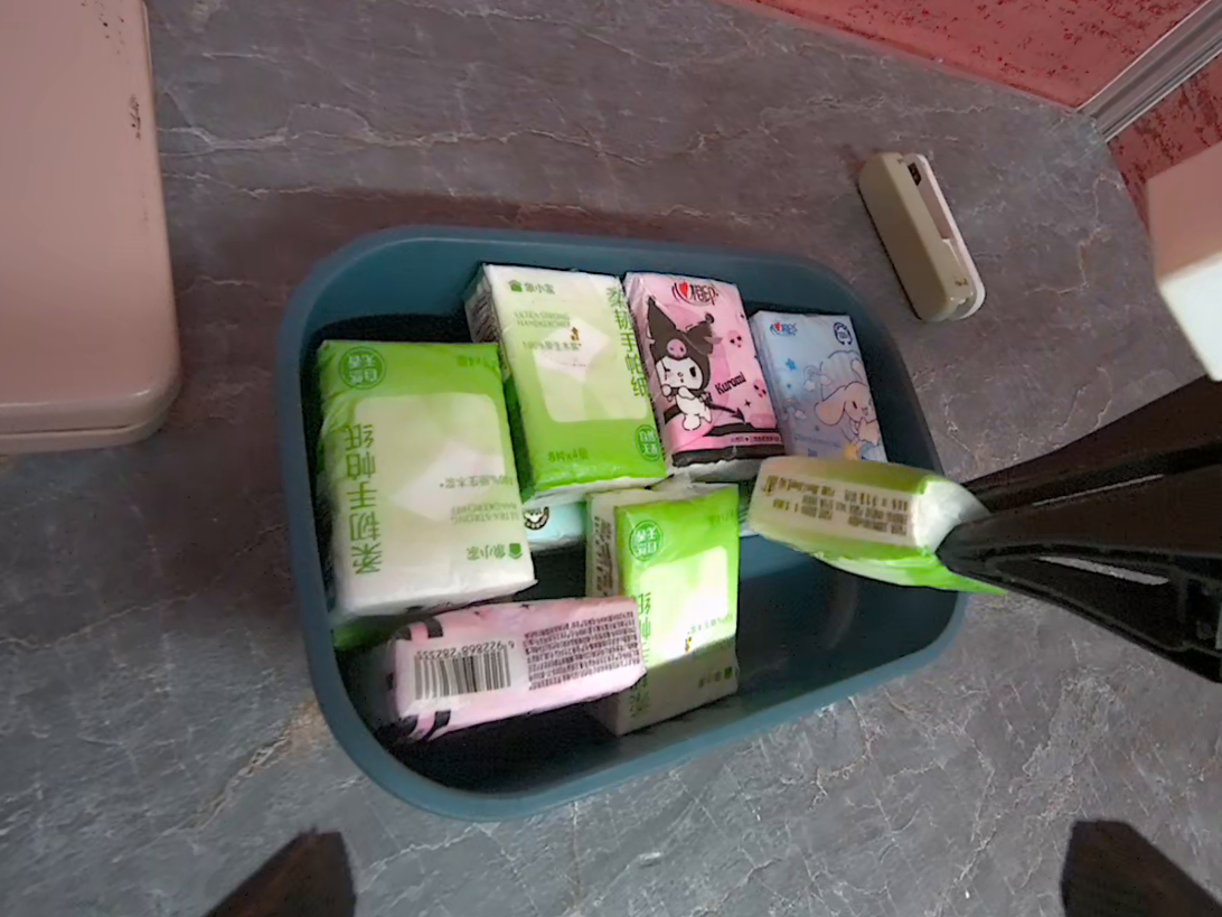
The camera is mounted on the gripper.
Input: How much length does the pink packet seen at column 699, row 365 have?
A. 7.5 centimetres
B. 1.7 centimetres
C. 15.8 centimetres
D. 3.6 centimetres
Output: A
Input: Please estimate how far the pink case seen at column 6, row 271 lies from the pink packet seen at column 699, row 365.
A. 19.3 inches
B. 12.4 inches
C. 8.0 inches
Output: C
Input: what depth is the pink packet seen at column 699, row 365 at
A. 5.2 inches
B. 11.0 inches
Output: B
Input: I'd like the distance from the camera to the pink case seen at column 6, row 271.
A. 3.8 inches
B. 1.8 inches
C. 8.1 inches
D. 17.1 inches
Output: C
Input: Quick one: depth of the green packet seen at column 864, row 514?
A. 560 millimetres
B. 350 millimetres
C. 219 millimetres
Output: C
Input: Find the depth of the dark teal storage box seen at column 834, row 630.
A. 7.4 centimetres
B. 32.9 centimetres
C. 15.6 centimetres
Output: B
